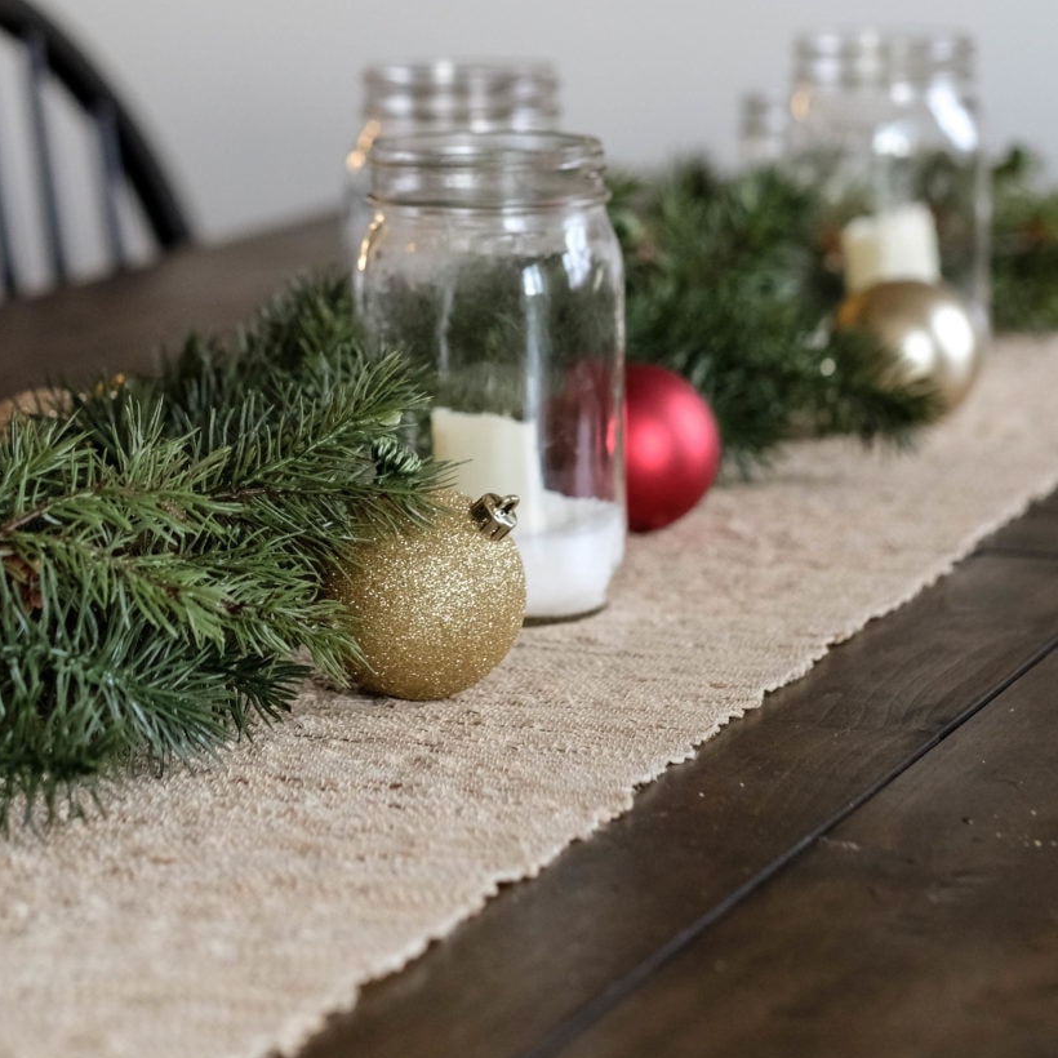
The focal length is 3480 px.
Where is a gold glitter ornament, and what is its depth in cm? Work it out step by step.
Location: (436, 600)
Edges: (367, 688), (514, 497)
Size in the image = √((514 - 367)² + (688 - 497)²) = 241 px
Real size ≈ 8.1 cm
Depth = focal length · real size / size in the image = 3480 · 8.1 / 241 = 117.0 cm
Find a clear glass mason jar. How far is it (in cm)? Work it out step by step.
Location: (510, 337)
Edges: (452, 136), (587, 612)
Size in the image = √((587 - 452)² + (612 - 136)²) = 495 px
Real size ≈ 18.2 cm
Depth = focal length · real size / size in the image = 3480 · 18.2 / 495 = 128.0 cm
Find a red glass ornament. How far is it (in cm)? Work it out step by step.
Location: (665, 445)
Edges: (662, 368), (666, 523)
Size in the image = √((666 - 662)² + (523 - 368)²) = 155 px
Real size ≈ 6.2 cm
Depth = focal length · real size / size in the image = 3480 · 6.2 / 155 = 139.2 cm
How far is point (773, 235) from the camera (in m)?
1.700
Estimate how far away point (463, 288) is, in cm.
128.3
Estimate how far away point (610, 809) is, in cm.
109.2
